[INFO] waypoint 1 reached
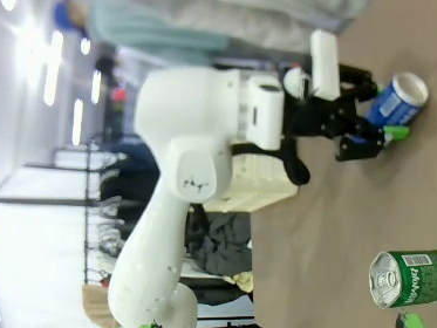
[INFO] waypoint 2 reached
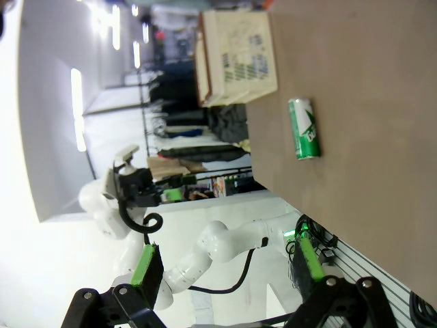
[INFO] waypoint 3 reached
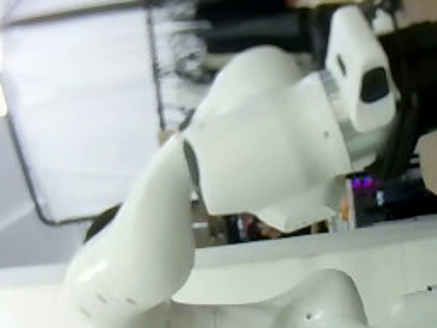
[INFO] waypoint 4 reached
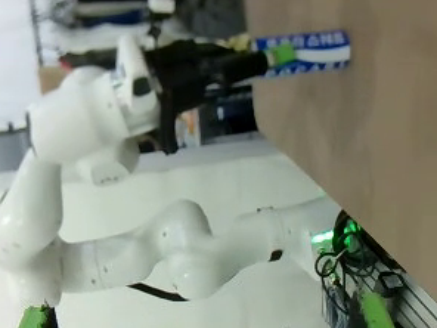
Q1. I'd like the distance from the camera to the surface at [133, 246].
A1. 1000 mm

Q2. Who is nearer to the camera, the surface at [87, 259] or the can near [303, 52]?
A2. the can near [303, 52]

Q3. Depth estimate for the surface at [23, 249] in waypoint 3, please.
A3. 2593 mm

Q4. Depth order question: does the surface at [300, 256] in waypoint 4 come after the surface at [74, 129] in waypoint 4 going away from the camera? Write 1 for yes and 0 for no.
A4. 1

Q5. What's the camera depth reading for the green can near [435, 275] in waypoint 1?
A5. 333 mm

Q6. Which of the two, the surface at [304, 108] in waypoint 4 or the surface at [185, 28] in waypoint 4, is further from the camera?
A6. the surface at [185, 28] in waypoint 4

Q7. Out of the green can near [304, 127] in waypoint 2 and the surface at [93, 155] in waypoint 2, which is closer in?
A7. the green can near [304, 127] in waypoint 2

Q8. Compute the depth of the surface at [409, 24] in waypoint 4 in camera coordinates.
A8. 518 mm

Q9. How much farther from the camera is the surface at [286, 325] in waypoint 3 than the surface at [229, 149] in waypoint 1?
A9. 354 mm

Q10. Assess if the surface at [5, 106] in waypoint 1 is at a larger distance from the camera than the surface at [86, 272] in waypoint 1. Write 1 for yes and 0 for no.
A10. 1

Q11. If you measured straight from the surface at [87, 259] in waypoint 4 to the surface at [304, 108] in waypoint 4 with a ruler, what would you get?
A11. 475 mm

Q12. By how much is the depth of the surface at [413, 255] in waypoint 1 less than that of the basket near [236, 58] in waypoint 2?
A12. 296 mm

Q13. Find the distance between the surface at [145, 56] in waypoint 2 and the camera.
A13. 2392 mm

